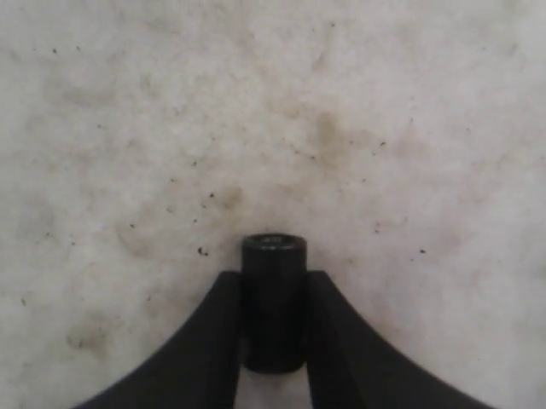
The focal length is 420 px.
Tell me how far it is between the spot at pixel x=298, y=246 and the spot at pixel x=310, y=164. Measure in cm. It comes to 2.5 cm.
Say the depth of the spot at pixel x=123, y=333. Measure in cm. About 12.0 cm.
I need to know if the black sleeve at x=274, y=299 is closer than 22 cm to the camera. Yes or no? yes
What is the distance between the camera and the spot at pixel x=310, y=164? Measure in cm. About 11.8 cm from the camera.
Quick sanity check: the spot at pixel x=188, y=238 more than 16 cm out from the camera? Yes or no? no
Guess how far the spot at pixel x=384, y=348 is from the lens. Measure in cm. About 7.8 cm.
